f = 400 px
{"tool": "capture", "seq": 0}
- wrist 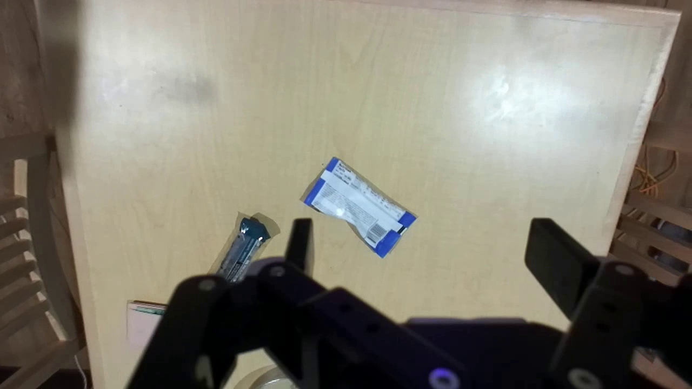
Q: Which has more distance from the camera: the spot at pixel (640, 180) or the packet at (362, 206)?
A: The spot at pixel (640, 180).
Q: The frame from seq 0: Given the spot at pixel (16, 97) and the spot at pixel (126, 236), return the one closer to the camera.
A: The spot at pixel (126, 236).
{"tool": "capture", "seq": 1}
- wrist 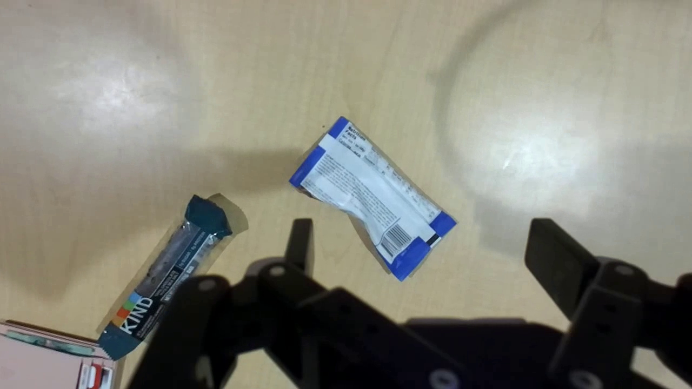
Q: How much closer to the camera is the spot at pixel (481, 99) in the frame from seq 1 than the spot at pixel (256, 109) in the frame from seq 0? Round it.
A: 6 inches.
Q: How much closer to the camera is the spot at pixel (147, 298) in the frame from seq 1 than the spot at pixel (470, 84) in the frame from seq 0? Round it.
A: 5 inches.
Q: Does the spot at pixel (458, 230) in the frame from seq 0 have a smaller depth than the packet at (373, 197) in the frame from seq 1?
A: No.
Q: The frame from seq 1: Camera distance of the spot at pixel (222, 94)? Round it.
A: About 13 inches.
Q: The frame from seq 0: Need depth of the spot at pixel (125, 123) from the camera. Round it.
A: About 19 inches.
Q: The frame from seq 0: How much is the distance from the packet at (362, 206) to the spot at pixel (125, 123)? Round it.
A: About 12 inches.
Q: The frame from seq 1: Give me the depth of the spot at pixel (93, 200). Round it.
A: About 14 inches.
